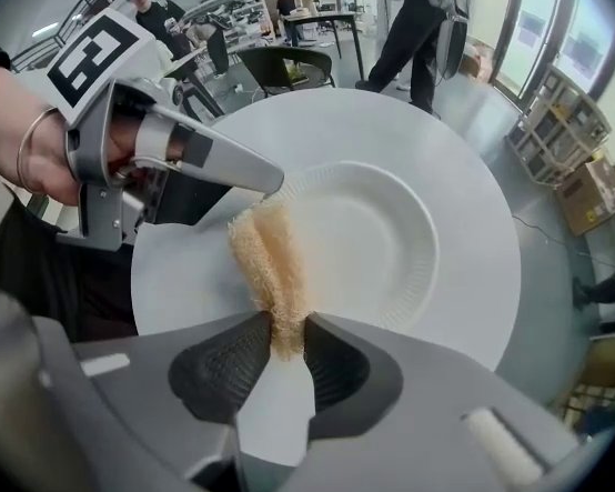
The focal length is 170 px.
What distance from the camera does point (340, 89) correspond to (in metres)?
0.214

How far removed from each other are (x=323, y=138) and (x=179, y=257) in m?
0.241

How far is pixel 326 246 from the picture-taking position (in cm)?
15.7

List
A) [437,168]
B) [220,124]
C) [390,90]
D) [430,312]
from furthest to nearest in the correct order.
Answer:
[390,90]
[220,124]
[437,168]
[430,312]

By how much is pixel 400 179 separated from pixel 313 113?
0.159 m

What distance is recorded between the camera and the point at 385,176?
0.148m

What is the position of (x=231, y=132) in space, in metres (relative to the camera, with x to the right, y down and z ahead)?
(-0.119, -0.181, 0.215)

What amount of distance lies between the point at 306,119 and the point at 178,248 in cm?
25.4

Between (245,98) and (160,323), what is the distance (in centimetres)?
229.8

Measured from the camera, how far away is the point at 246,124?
216 mm

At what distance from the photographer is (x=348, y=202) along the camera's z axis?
0.162 meters

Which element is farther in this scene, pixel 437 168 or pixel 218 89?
pixel 218 89

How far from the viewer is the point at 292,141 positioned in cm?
20.0

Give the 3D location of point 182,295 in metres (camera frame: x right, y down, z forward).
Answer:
(-0.143, 0.062, 0.162)

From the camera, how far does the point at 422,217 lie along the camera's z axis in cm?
14.2

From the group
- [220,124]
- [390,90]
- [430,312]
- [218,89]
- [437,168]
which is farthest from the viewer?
[218,89]

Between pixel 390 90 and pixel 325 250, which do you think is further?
pixel 390 90

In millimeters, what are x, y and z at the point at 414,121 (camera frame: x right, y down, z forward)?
(158, -172, 183)

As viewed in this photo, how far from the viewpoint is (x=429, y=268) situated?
13.3 cm

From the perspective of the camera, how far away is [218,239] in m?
0.173

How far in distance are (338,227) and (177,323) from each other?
0.213 m

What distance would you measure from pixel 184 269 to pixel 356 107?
328mm

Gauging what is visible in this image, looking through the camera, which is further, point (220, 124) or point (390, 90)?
point (390, 90)
